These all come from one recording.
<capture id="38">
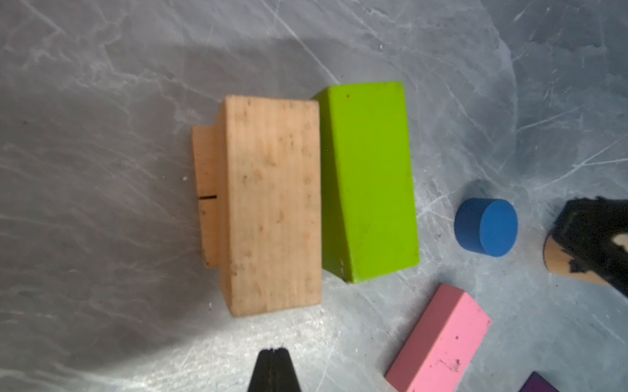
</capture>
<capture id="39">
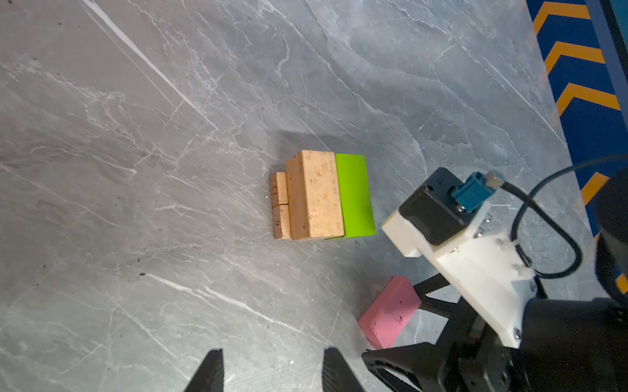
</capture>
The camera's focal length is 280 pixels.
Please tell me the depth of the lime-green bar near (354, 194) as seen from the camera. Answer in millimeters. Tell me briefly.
Somewhere near 225 millimetres.
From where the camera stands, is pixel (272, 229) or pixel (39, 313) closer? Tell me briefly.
Pixel (39, 313), I think.
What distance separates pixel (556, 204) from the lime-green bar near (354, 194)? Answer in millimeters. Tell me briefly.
About 426 millimetres apart.
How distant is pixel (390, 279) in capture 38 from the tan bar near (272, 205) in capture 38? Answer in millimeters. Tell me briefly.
They're about 101 millimetres apart.
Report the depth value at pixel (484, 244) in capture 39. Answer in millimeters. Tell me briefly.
188 millimetres, roughly.
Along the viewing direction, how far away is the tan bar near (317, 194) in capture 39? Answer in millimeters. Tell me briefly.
Looks like 206 millimetres.
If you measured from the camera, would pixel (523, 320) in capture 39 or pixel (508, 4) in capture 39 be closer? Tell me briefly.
Pretty sure it's pixel (523, 320) in capture 39.
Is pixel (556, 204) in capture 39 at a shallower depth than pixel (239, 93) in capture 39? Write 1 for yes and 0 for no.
0
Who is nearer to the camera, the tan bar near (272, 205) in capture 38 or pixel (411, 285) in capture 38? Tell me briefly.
The tan bar near (272, 205) in capture 38 is closer.
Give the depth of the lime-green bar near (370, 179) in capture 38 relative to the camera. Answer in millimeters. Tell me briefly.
98 millimetres.
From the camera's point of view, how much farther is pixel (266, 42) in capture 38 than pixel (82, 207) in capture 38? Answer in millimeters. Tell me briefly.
31 millimetres.
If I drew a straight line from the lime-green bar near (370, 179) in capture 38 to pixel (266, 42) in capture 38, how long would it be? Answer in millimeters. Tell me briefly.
It comes to 76 millimetres.
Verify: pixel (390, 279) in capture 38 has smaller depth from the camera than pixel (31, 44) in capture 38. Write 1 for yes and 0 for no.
0
